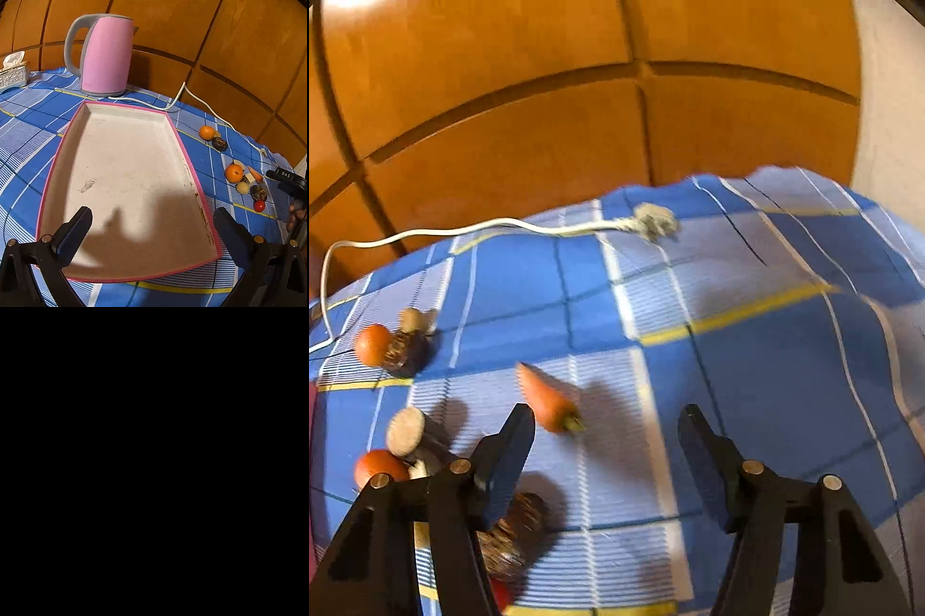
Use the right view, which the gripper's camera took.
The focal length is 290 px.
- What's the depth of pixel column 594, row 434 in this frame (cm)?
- Approximately 14.6 centimetres.
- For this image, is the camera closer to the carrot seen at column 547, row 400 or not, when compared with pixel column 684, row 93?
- Yes
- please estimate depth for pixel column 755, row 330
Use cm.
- Estimated at 16.8 centimetres.
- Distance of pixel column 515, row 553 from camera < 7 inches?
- Yes
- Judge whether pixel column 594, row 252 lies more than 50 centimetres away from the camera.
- No
